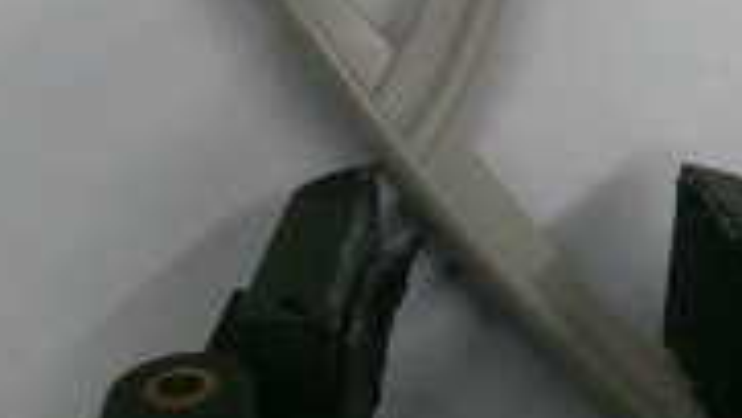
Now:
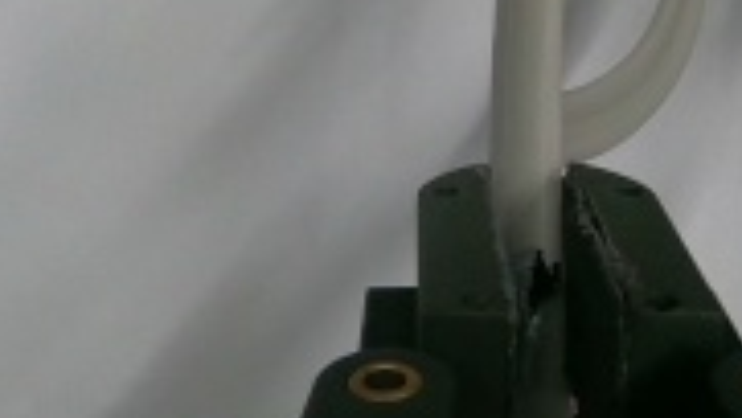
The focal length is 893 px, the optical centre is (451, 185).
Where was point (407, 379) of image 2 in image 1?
on the gripper
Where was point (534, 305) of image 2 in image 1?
on the gripper
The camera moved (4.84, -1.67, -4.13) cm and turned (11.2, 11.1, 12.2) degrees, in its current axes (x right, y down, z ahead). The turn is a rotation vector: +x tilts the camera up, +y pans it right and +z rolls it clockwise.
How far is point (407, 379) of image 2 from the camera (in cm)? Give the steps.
Same point in image 1: it moves with the camera, so can't triangulate
Depth by eye ≈ 7.2 cm
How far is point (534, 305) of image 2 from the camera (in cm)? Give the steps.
Same point in image 1: it moves with the camera, so can't triangulate
Depth by eye ≈ 9.5 cm
